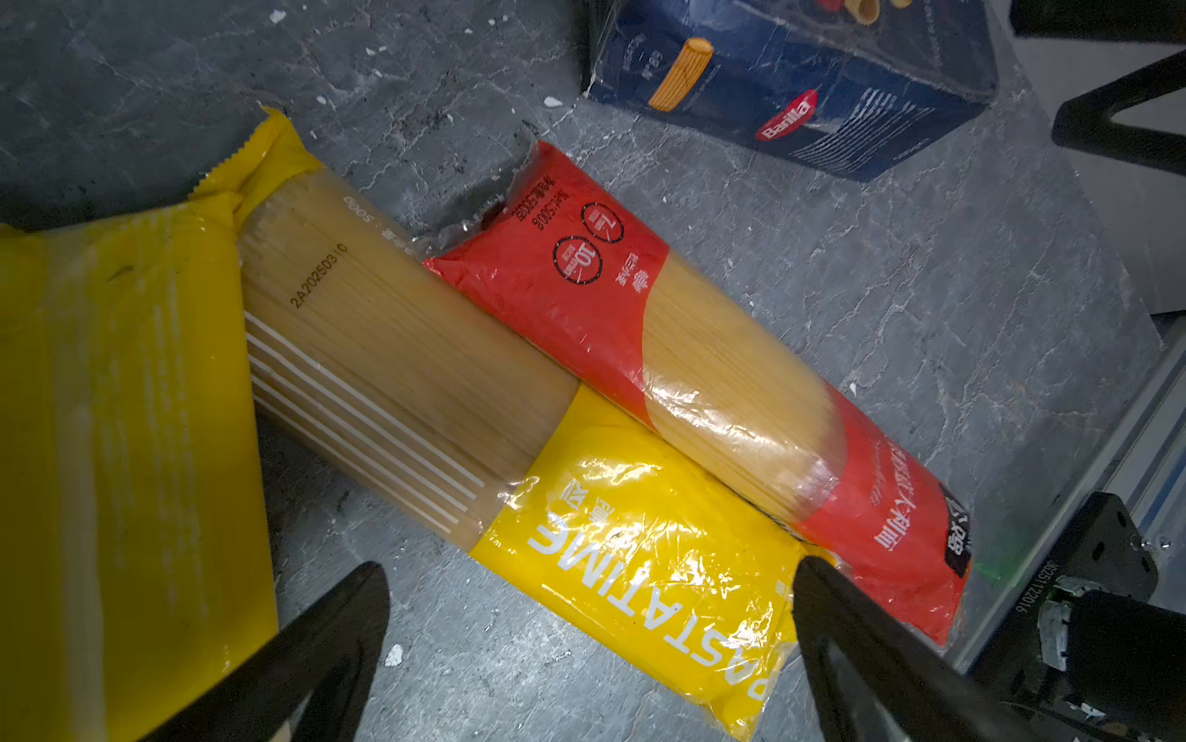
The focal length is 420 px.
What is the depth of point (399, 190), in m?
0.19
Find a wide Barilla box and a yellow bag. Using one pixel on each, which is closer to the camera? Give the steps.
Wide Barilla box: at (834, 83), depth ≈ 19.6 cm
Yellow bag: at (133, 552), depth ≈ 12.0 cm
Depths: 12.0 < 19.6
Answer: yellow bag
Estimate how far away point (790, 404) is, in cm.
18.8
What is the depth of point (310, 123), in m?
0.18
